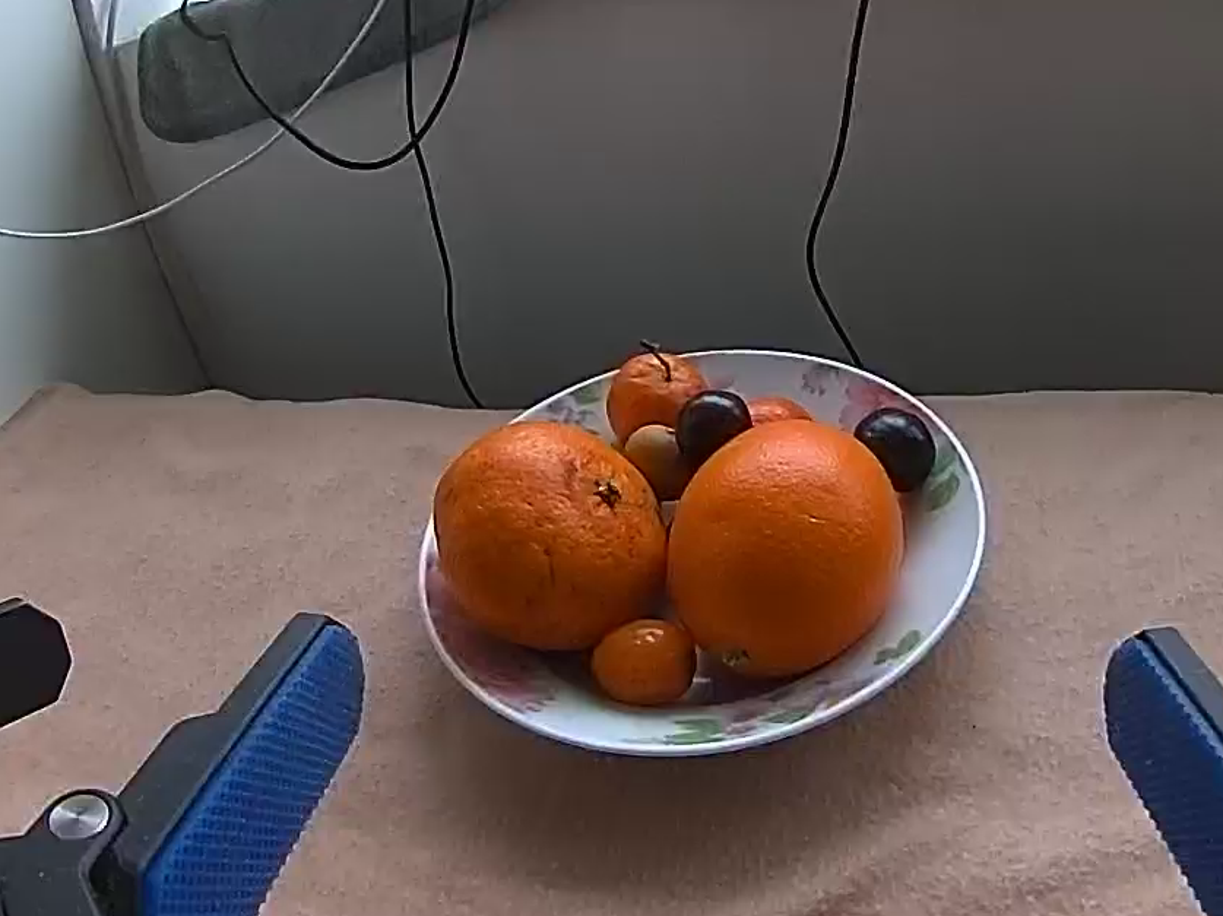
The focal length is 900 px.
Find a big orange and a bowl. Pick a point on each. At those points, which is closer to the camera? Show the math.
Big orange: pixel (788, 545), depth: about 22.4 cm
Bowl: pixel (947, 539), depth: about 26.3 cm
Comparison: 22.4 < 26.3
Closer to the camera: big orange
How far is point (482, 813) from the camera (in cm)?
22.7
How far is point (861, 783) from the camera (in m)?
0.224
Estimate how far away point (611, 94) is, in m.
0.456
